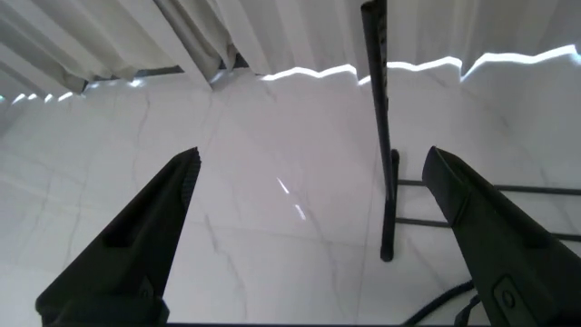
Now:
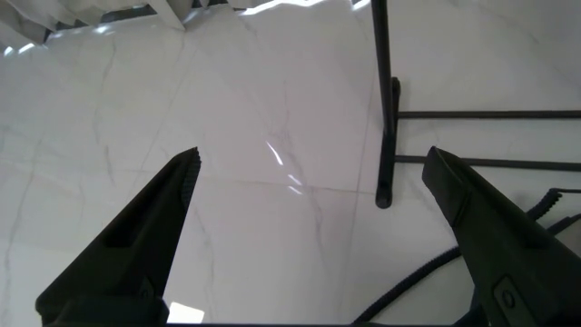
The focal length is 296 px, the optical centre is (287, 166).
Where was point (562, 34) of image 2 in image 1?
[527, 119]
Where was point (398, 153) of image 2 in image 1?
[398, 215]
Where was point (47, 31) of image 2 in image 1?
[85, 82]
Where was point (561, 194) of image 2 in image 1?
hidden
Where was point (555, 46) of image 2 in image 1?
[521, 129]
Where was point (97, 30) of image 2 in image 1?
[131, 83]
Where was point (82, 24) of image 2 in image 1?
[116, 78]
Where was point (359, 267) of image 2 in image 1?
[367, 311]
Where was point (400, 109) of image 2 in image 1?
[399, 177]
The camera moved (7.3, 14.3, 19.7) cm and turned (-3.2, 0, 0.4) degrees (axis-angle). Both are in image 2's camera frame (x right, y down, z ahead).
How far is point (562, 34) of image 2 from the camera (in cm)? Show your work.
Same point in image 1: (527, 119)
Lens distortion: small
Without the rotation = (527, 119) rotated by (3.2, 0, -0.4) degrees = (529, 100)
Parallax in y = 100 − 34 = 66 px
Pixels from centre = 100 − 166 = -66 px
Depth = (focal length × move down − pixels from centre × move ahead) / parallax = (296 × 14.3 − (-66) × 19.7) / 66 = (4232.8 − (-1300.2)) / 66 = 5533 / 66 = 83.8 cm
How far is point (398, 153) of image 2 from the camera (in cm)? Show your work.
Same point in image 1: (398, 215)
Lens distortion: small
Without the rotation = (398, 215) rotated by (3.2, 0, -0.4) degrees = (397, 197)
Parallax in y = 197 − 153 = 44 px
Pixels from centre = 197 − 166 = 31 px
Depth = (focal length × move down − pixels from centre × move ahead) / parallax = (296 × 14.3 − 31 × 19.7) / 44 = (4232.8 − 610.7) / 44 = 3622.1 / 44 = 82.3 cm
